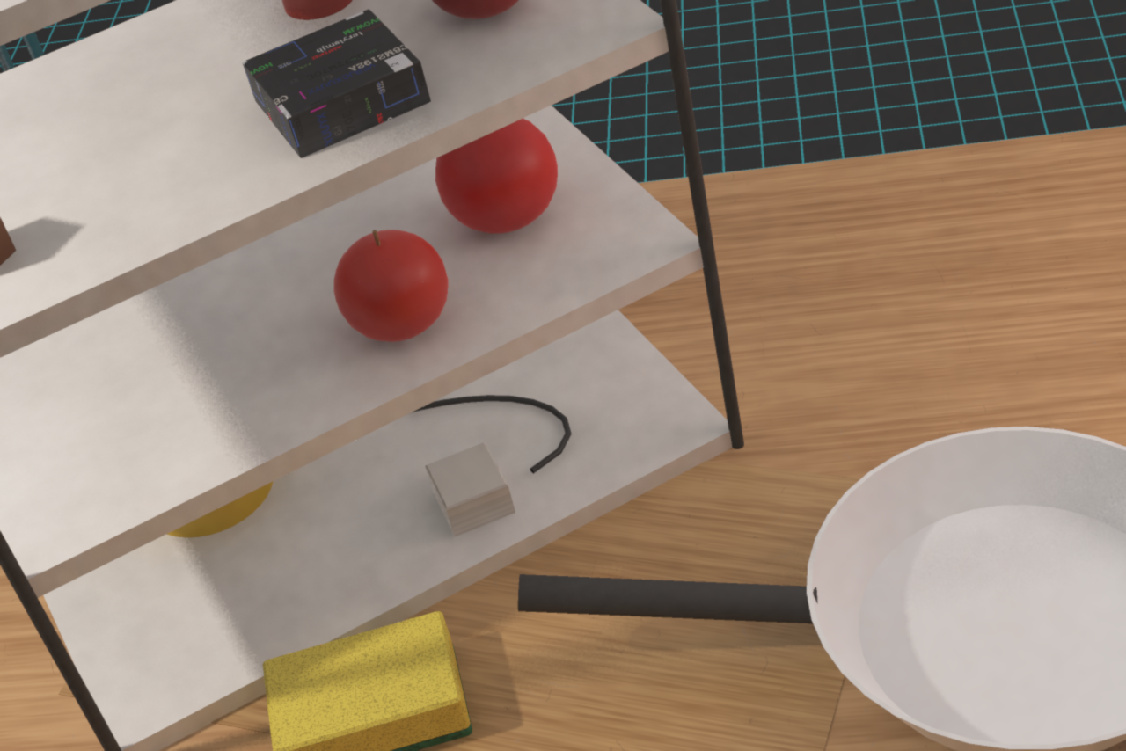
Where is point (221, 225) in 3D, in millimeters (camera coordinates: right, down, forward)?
(-175, -77, 948)

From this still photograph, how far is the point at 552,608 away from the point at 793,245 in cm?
42.1

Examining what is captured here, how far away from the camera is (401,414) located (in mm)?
1073

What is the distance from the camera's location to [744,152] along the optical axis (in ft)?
9.212

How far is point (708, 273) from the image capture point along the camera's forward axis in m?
1.127

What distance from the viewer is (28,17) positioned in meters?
0.837

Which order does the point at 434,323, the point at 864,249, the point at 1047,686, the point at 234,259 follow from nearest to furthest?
1. the point at 1047,686
2. the point at 434,323
3. the point at 234,259
4. the point at 864,249

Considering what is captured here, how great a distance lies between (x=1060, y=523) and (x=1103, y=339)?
176mm

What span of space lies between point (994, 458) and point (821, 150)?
5.540ft

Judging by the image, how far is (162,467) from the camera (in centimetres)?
105.4

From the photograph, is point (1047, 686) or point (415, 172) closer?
point (1047, 686)

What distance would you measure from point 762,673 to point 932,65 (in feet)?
6.482

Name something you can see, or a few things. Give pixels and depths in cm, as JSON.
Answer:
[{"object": "box", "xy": [336, 83], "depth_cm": 97.9}]

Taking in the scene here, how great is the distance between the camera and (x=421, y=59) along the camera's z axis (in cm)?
103.4

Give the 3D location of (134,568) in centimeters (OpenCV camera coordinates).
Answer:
(-28.3, 12.7, 122.1)

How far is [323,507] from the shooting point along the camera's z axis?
123.2 cm

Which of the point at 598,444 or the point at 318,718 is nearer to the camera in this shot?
the point at 318,718

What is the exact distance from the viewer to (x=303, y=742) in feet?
3.488
